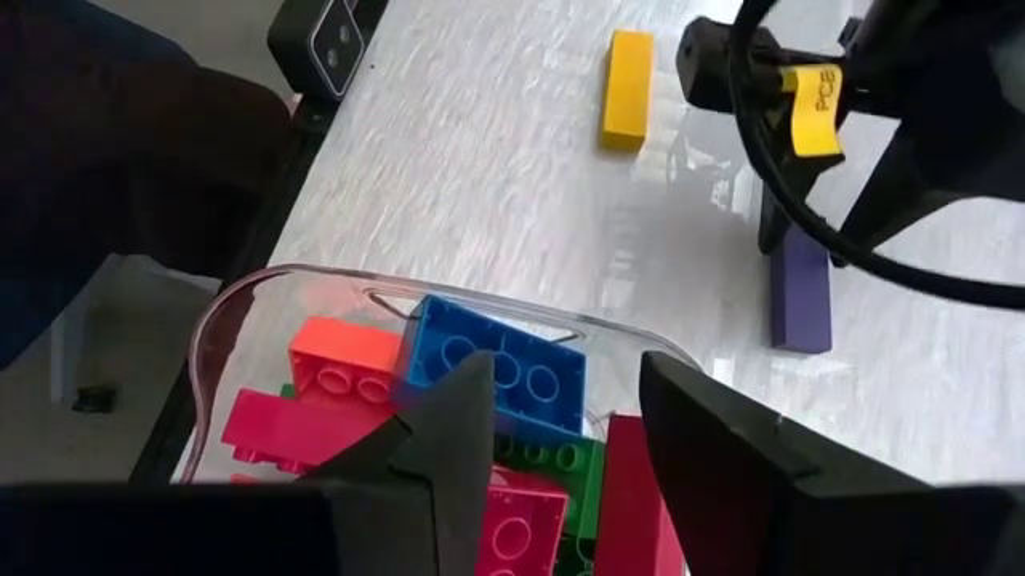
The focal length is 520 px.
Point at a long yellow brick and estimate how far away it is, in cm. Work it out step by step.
Location: (631, 53)
Edges: (605, 88), (650, 93)
Apparent size = √((650 − 605)² + (93 − 88)²) = 45 px
Real size ≈ 2.7 cm
Depth = focal length × real size / apparent size = 520 × 2.7 / 45 = 31.2 cm
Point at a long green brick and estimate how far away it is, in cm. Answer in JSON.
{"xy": [570, 463], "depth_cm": 18.1}
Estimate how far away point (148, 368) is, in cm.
97.1
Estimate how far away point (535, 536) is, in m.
0.17
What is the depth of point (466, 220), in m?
0.30
